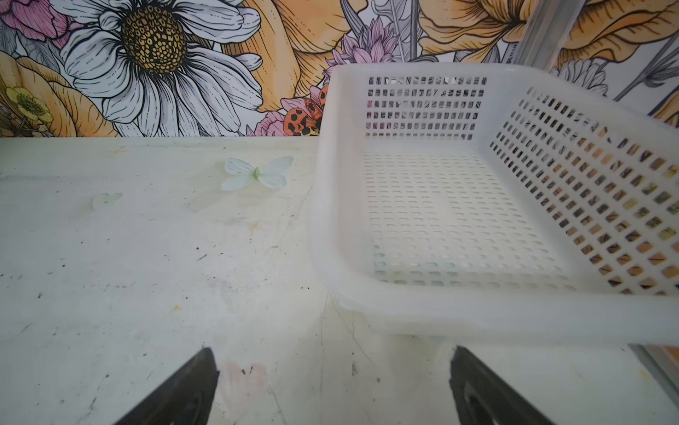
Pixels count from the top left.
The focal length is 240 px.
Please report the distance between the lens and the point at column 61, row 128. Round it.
46 cm

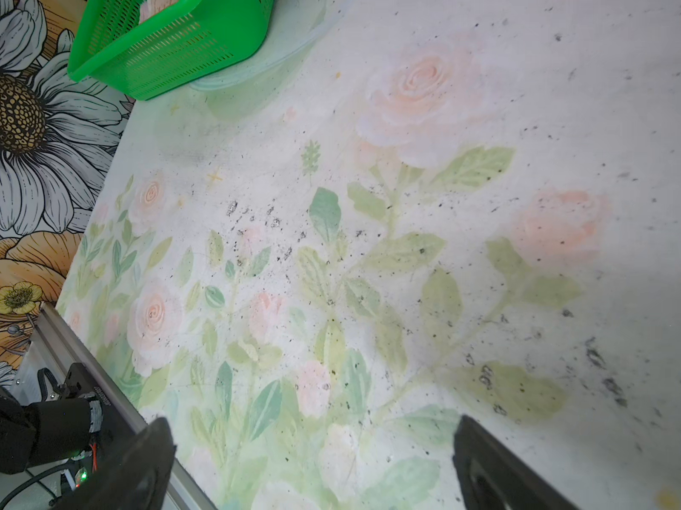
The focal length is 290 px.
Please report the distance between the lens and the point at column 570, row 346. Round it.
17 cm

